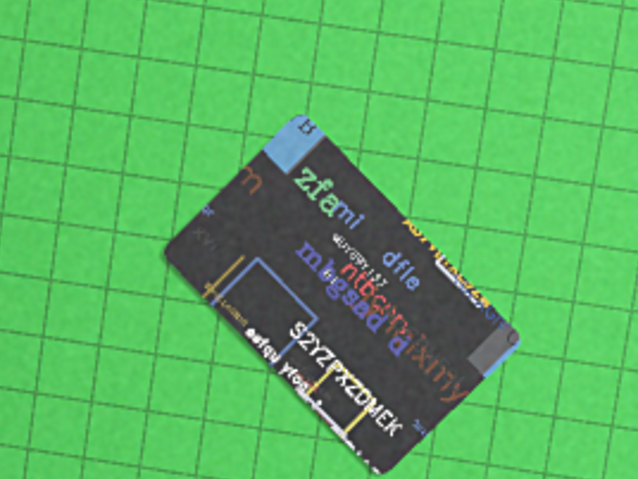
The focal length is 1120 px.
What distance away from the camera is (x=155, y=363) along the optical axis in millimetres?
305

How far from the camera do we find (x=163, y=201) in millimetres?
307

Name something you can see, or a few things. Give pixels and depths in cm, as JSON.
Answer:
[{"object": "card", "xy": [341, 294], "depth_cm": 30.1}]

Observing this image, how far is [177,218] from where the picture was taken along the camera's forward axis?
12.06 inches

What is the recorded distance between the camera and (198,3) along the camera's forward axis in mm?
308
